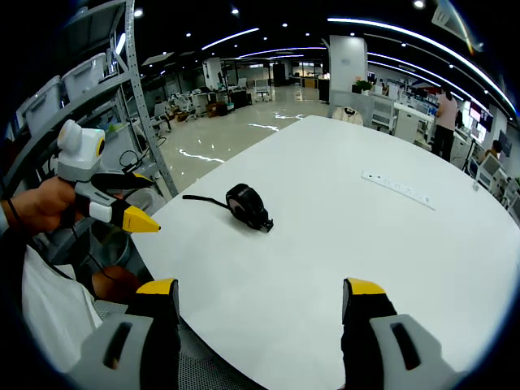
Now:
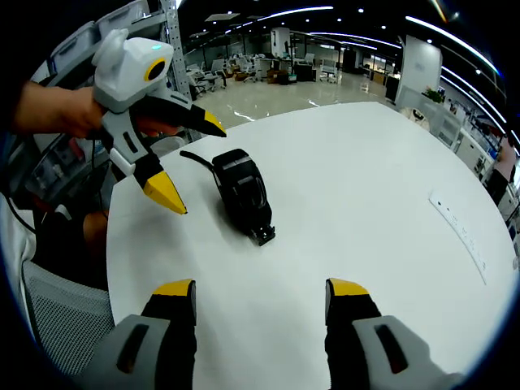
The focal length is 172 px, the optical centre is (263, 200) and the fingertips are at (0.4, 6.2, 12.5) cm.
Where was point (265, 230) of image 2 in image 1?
[267, 223]
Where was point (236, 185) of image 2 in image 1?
[249, 202]
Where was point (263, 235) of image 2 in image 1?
[267, 225]
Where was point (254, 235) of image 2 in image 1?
[263, 227]
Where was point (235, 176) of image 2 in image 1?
[247, 198]
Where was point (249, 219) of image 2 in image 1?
[257, 220]
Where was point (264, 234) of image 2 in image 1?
[267, 225]
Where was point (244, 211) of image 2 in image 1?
[255, 216]
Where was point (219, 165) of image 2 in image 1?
[235, 194]
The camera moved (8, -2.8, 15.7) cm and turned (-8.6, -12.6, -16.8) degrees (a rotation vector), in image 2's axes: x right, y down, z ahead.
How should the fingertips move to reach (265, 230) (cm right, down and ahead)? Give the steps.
Match in image 1: (267, 223)
Lens distortion: small
Without the rotation = (267, 223) rotated by (8.6, 12.6, 16.8) degrees = (302, 203)
Disparity in x = 302 - 265 = 37 px
Pixels from centre = 302 - 263 = 39 px
Depth = (focal length * move right - pixels from centre * move ahead) / disparity = (172 * 8 - 39 * 15.7) / 37 = (1376 - 612.3) / 37 = 763.7 / 37 = 20.6 cm
Right of the camera = (x - centre x) * depth / focal length = (265 - 263) * 20.6 / 172 = 0.2 cm
Down from the camera = (y - centre y) * depth / focal length = (230 - 200) * 20.6 / 172 = 3.6 cm
Offset = (right, down, depth) - fingertips = (0.2, 3.6, 20.6) - (0.4, 6.2, 12.5) = (-0.2, -2.6, 8.1) cm
Between the fingers? no
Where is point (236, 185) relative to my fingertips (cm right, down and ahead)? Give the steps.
Match in image 1: (249, 202)
Lens distortion: small
Without the rotation = (249, 202) rotated by (8.6, 12.6, 16.8) degrees = (290, 178)
Disparity in x = 290 - 236 = 54 px
Pixels from centre = 290 - 263 = 27 px
Depth = (focal length * move right - pixels from centre * move ahead) / disparity = (172 * 8 - 27 * 15.7) / 54 = (1376 - 423.9) / 54 = 952.1 / 54 = 17.6 cm
Right of the camera = (x - centre x) * depth / focal length = (236 - 263) * 17.6 / 172 = -2.8 cm
Down from the camera = (y - centre y) * depth / focal length = (185 - 200) * 17.6 / 172 = -1.5 cm
Offset = (right, down, depth) - fingertips = (-2.8, -1.5, 17.6) - (0.4, 6.2, 12.5) = (-3.2, -7.7, 5.1) cm
Between the fingers? no
